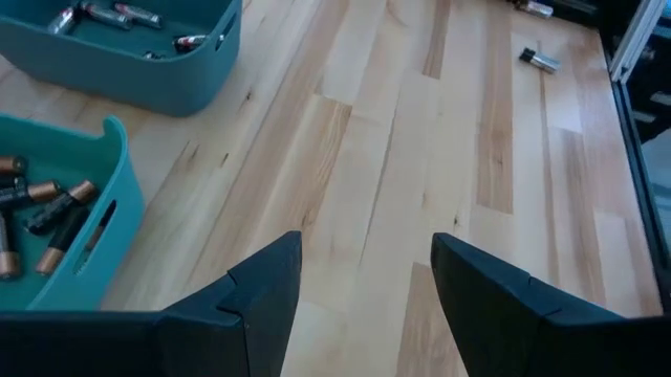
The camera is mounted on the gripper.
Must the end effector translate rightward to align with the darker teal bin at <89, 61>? no
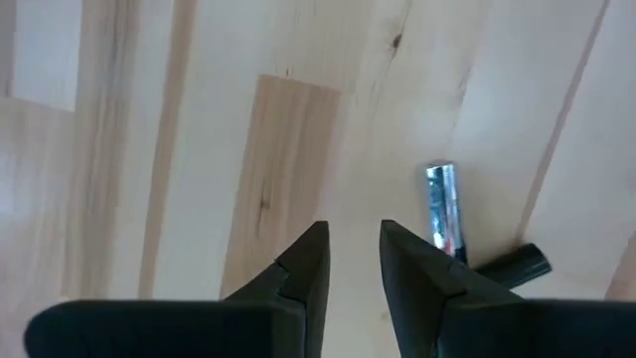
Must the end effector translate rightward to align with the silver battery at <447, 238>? yes
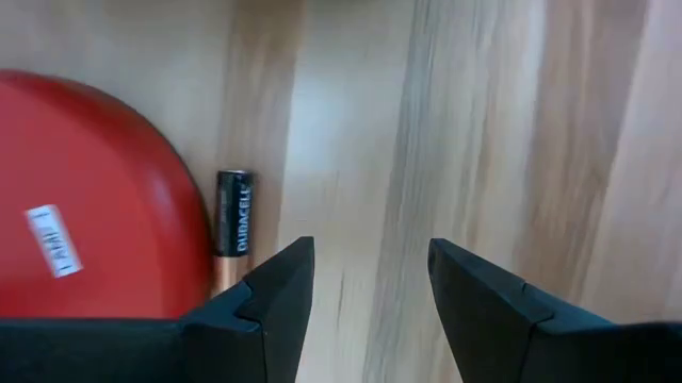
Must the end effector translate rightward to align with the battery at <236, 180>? no
